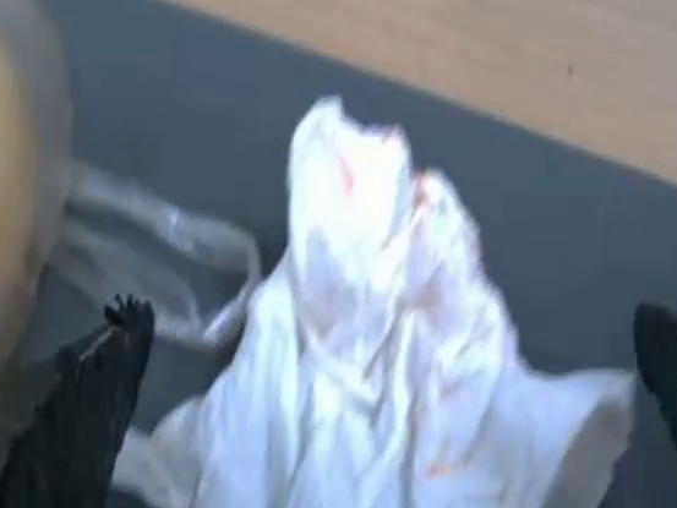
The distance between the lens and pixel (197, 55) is eighteen centimetres.
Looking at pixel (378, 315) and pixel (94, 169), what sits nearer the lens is pixel (378, 315).
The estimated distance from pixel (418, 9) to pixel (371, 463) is sixteen centimetres.
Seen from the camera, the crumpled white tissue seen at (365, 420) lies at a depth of nine centimetres.
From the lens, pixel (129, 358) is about eleven centimetres away.
